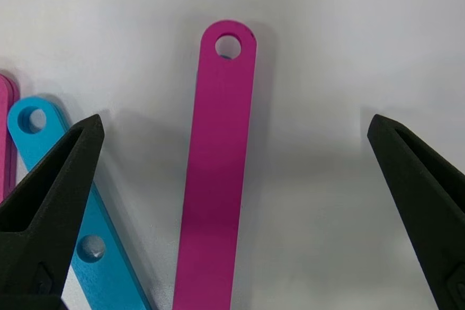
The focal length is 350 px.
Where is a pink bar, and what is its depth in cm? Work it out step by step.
Pixel: (215, 168)
Edge pixels: (187, 171), (243, 176)
Size in the image = √((243 - 187)² + (176 - 171)²) = 56 px
Physical size ≈ 1.9 cm
Distance = focal length × physical size / size in the image = 350 × 1.9 / 56 = 11.9 cm
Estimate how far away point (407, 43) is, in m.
0.137
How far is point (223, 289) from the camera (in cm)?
11.8
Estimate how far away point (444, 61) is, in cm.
13.7
